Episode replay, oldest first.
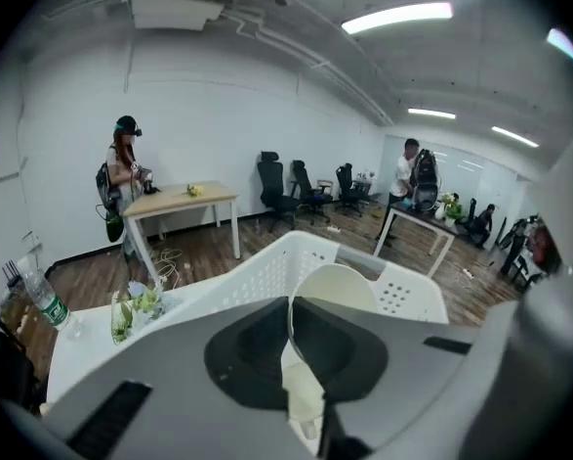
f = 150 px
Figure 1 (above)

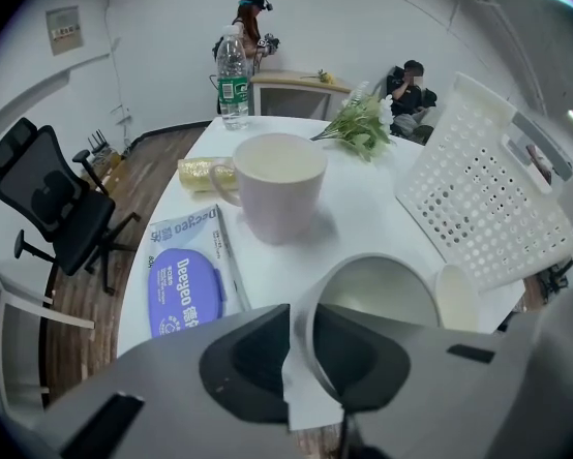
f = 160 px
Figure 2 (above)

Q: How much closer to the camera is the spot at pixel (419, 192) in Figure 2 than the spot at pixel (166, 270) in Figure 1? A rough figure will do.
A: 1.1 metres
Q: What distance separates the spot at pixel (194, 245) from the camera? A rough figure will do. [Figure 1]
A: 1.8 metres
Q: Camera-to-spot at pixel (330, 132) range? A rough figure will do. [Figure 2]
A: 0.3 metres
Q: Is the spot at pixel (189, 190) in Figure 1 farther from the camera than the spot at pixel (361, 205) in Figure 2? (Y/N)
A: Y
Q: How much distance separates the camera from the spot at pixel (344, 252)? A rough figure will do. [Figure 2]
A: 0.2 metres
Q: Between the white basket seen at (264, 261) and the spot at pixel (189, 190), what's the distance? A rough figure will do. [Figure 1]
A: 1.3 metres
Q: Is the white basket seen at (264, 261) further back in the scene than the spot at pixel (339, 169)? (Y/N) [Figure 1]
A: N
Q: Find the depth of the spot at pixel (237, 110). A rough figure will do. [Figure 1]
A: 1.7 metres
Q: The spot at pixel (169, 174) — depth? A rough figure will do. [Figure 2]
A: 1.4 metres
